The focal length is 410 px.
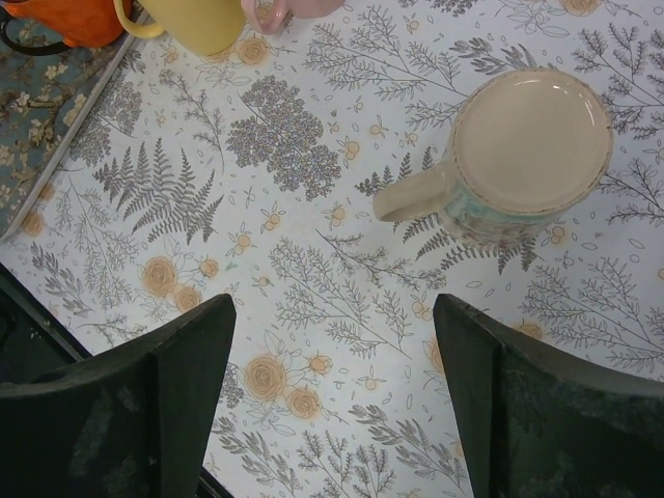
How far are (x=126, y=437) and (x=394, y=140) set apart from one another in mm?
320

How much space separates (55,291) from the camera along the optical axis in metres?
0.43

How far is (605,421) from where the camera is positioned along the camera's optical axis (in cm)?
5.5

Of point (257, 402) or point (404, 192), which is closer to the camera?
point (404, 192)

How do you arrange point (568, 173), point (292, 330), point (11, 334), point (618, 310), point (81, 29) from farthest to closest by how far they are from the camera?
point (11, 334) → point (81, 29) → point (292, 330) → point (618, 310) → point (568, 173)

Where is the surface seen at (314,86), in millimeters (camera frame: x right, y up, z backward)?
(-19, 153, -372)

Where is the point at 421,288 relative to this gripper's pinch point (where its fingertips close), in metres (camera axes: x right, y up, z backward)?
(0.073, -0.010, -0.192)

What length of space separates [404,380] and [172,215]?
0.27 meters

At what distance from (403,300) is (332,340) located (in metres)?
0.07

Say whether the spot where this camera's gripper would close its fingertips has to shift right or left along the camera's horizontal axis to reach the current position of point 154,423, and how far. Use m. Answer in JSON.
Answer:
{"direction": "left", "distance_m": 0.037}

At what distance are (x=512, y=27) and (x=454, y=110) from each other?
8.1 centimetres

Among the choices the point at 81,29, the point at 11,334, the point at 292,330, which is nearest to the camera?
the point at 292,330

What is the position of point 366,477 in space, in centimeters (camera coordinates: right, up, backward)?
(2.6, -19.2, -34.5)

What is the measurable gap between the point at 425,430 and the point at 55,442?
0.32 metres

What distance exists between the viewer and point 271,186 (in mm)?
378

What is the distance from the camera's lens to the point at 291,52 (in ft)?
1.25

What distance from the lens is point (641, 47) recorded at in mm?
308

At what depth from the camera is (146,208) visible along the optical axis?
411mm

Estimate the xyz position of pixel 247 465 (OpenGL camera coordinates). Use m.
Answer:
(-0.082, -0.195, -0.372)

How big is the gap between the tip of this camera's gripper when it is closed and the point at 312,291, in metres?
0.22

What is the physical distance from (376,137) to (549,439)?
0.32m

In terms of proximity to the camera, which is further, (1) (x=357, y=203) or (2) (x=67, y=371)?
(1) (x=357, y=203)

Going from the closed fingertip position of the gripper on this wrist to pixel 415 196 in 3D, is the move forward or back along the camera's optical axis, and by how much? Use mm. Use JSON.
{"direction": "forward", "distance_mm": 111}

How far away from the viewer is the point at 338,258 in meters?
0.36

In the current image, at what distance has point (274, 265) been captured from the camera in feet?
1.23

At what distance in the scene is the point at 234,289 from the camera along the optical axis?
38.3 centimetres

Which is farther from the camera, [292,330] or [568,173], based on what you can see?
[292,330]
